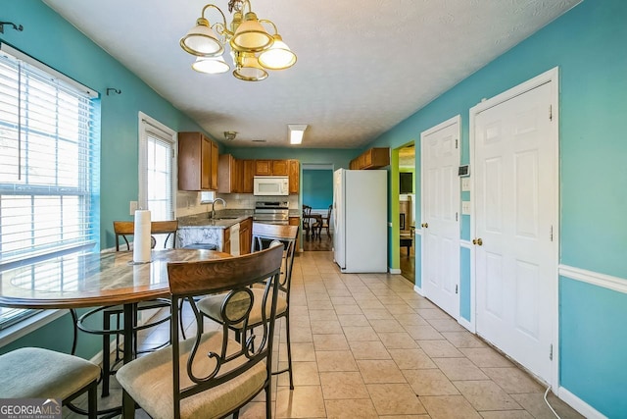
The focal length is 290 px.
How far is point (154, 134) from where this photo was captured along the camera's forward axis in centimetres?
315

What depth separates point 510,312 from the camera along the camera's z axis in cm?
220

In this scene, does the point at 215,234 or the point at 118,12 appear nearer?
the point at 118,12

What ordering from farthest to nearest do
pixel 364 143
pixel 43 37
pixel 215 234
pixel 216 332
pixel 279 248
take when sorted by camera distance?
1. pixel 364 143
2. pixel 215 234
3. pixel 43 37
4. pixel 216 332
5. pixel 279 248

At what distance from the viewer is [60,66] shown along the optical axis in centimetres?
183

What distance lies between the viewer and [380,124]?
14.8ft

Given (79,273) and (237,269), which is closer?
(237,269)

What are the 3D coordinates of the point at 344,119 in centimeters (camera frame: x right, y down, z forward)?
(45, -131, 425)

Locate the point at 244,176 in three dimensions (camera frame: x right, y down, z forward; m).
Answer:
(-1.48, -0.72, 6.30)

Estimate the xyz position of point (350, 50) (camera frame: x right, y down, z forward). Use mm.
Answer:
(284, -1228, 2268)

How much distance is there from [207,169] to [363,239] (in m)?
2.65

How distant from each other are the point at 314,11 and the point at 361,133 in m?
3.52

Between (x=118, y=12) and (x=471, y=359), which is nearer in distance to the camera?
(x=118, y=12)

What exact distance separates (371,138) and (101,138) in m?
4.43

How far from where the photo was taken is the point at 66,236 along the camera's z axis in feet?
6.39

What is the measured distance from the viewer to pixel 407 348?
7.77 feet

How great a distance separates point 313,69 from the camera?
2.59 meters

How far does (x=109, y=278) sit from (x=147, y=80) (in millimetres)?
2321

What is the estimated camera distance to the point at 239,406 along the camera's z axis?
41.5 inches

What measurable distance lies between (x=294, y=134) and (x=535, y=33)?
355 centimetres

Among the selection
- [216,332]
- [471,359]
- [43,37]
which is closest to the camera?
[216,332]

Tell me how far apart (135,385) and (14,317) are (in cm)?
104

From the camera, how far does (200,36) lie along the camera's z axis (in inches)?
52.7
